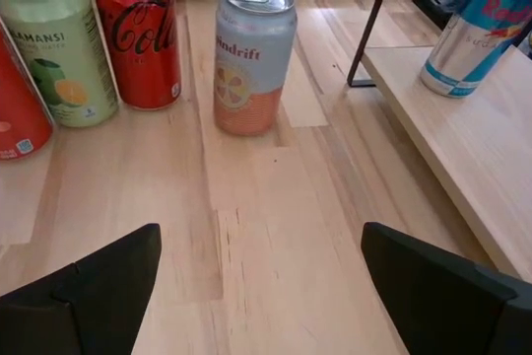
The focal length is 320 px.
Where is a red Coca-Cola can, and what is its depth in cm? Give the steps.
Position in the image: (141, 51)
Edge pixels: (110, 56), (177, 50)
Size in pixels = √((177 - 110)² + (56 - 50)²) = 67 px
Real size ≈ 5.9 cm
Distance from the camera = focal length · real size / size in pixels = 320 · 5.9 / 67 = 28.2 cm
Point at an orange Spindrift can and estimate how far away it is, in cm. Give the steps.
Position in the image: (255, 64)
Edge pixels: (215, 66), (288, 68)
Size in pixels = √((288 - 215)² + (68 - 66)²) = 73 px
Real size ≈ 6.2 cm
Distance from the camera = focal length · real size / size in pixels = 320 · 6.2 / 73 = 27.2 cm
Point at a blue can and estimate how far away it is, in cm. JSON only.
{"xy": [469, 44], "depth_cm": 27.7}
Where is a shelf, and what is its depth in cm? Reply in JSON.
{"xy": [484, 148], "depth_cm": 27.1}
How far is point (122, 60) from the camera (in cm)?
28.4
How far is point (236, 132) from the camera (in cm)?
31.5
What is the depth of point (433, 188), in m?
0.30
